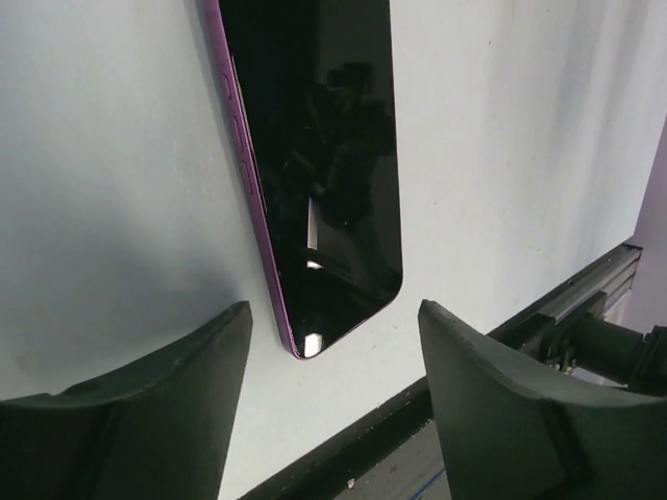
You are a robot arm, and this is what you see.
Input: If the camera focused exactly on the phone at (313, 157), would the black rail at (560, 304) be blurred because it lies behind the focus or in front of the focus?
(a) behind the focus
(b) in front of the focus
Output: a
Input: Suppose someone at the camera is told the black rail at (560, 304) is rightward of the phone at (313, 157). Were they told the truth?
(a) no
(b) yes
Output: b
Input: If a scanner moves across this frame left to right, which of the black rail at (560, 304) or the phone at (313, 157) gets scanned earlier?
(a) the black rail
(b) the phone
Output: b
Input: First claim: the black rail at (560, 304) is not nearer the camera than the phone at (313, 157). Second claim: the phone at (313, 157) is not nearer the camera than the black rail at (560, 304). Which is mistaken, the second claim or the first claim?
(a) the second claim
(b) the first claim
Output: a
